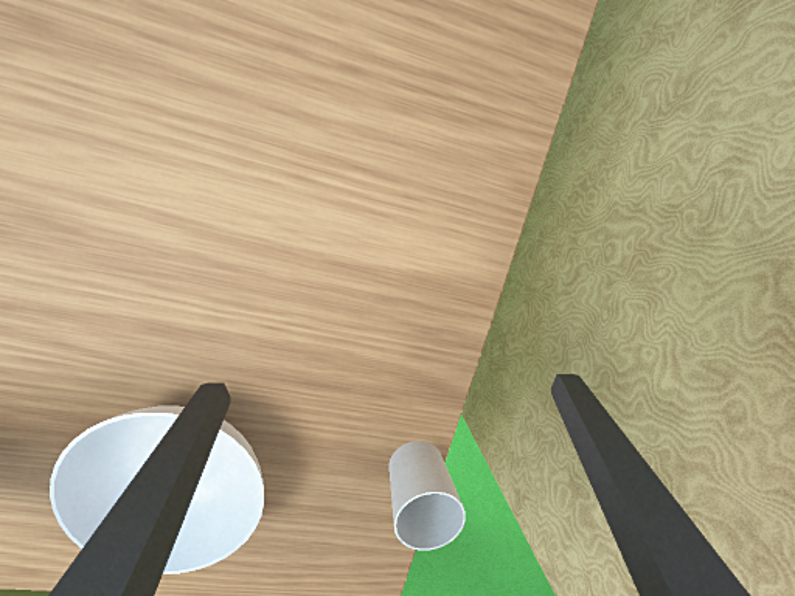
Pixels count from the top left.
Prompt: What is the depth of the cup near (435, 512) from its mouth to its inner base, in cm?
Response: 6.6 centimeters

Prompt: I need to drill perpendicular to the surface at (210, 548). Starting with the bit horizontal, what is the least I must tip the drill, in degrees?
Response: 20 degrees

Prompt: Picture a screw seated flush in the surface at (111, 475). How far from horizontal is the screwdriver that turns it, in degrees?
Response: 41 degrees

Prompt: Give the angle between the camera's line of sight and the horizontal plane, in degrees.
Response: 73 degrees

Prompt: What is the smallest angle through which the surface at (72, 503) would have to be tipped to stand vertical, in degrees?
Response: 19 degrees

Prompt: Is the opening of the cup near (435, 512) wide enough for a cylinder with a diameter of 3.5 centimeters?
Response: yes

